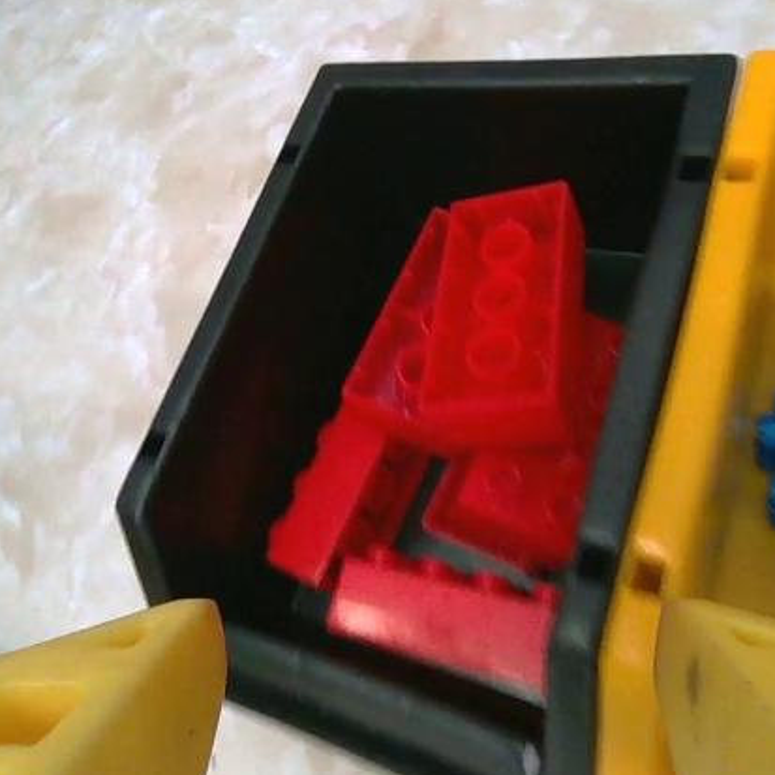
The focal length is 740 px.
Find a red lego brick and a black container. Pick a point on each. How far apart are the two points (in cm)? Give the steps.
Red lego brick: pixel (438, 614), depth ≈ 18.4 cm
Black container: pixel (391, 143), depth ≈ 23.2 cm
Offset in the image plane ≈ 13.2 cm
Depth offset = 23.2 − 18.4 = 4.8 cm
Straight-line distance = √(offset in the image plane² + depth offset²) = √(13.2² + 4.8²) = 14.0 cm
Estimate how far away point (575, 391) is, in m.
0.178
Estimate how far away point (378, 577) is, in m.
0.194
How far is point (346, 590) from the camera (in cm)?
19.6
